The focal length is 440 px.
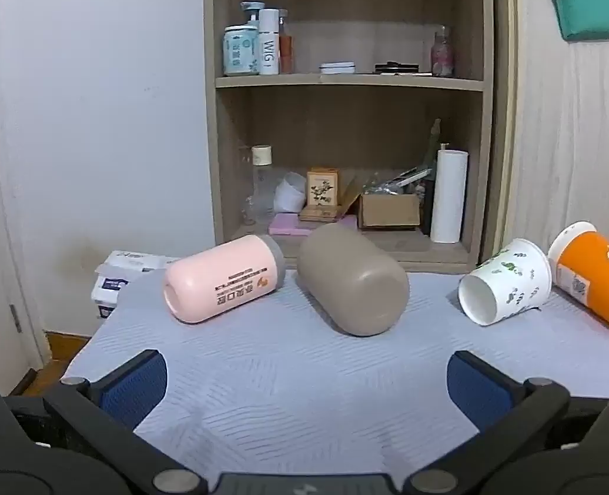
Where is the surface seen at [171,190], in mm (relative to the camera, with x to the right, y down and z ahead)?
(-362, -155, 1156)

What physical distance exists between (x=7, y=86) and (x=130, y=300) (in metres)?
1.110

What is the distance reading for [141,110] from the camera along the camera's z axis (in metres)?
1.082

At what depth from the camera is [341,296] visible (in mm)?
359

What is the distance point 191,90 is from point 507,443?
1.125m

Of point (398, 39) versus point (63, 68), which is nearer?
point (398, 39)

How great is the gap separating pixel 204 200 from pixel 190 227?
0.093 meters

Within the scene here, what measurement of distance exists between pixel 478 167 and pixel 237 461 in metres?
0.643

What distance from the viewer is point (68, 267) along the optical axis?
127.8 centimetres

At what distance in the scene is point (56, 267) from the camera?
4.203ft

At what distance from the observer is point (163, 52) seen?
1021 mm

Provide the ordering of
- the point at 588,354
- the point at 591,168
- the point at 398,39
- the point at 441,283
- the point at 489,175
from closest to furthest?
1. the point at 588,354
2. the point at 441,283
3. the point at 591,168
4. the point at 489,175
5. the point at 398,39

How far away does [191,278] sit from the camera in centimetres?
37.8

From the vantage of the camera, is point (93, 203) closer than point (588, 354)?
No

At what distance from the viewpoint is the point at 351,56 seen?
35.90 inches

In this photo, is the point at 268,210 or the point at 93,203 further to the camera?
the point at 93,203

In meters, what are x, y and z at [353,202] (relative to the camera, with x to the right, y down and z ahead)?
(0.106, -0.097, 0.944)

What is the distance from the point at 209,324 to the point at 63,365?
1328 millimetres

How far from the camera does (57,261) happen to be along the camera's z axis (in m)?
1.274

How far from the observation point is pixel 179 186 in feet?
3.771

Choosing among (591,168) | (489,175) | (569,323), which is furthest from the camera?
(489,175)

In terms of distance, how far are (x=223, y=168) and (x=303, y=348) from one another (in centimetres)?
49.7

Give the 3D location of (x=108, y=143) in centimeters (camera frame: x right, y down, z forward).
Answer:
(-54.7, -29.3, 112.1)
